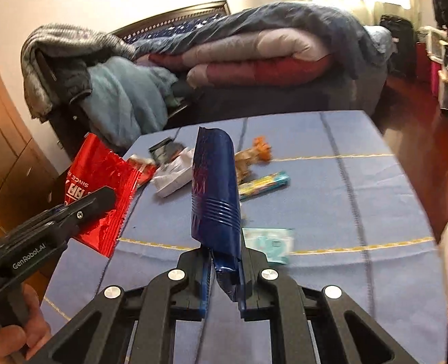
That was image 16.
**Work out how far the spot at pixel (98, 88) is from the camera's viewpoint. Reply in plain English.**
In camera coordinates, the spot at pixel (98, 88) has a depth of 53.5 cm.

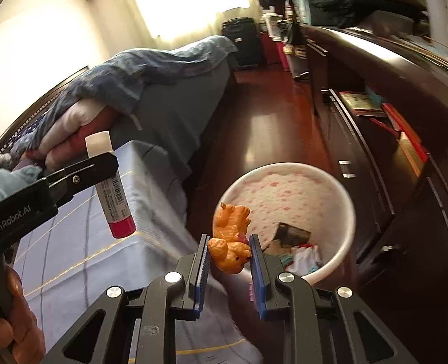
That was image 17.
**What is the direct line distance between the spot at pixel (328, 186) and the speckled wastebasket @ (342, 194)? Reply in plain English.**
The estimated distance from the speckled wastebasket @ (342, 194) to the spot at pixel (328, 186) is 4.0 cm.

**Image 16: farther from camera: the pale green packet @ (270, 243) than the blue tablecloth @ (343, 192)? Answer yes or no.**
no

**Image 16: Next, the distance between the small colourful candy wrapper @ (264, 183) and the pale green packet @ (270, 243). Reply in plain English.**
The direct distance between the small colourful candy wrapper @ (264, 183) and the pale green packet @ (270, 243) works out to 9.1 cm.

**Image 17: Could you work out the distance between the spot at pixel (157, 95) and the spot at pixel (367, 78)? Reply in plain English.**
The spot at pixel (157, 95) and the spot at pixel (367, 78) are 69.6 cm apart.

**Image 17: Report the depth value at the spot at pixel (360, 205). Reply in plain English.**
The spot at pixel (360, 205) is at a depth of 44.6 cm.

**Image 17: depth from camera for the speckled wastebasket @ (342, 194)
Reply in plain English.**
The depth at the speckled wastebasket @ (342, 194) is 26.0 cm.

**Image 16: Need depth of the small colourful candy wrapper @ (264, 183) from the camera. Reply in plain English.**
The small colourful candy wrapper @ (264, 183) lies at roughly 27.1 cm from the camera.

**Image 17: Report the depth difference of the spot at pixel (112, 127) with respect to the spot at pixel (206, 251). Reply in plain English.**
Seen from the camera, the spot at pixel (112, 127) lies further off than the spot at pixel (206, 251) by about 42.5 cm.

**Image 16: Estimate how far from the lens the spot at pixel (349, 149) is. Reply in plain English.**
The estimated depth of the spot at pixel (349, 149) from the camera is 28.9 cm.

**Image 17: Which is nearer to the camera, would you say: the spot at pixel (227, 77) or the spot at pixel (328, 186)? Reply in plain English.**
Of the two, the spot at pixel (227, 77) and the spot at pixel (328, 186), the one nearest the camera is the spot at pixel (328, 186).

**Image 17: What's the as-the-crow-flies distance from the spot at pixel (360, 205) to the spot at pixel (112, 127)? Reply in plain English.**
Going straight from the spot at pixel (360, 205) to the spot at pixel (112, 127) covers 77.1 cm.

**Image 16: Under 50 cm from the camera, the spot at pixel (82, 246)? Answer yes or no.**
yes

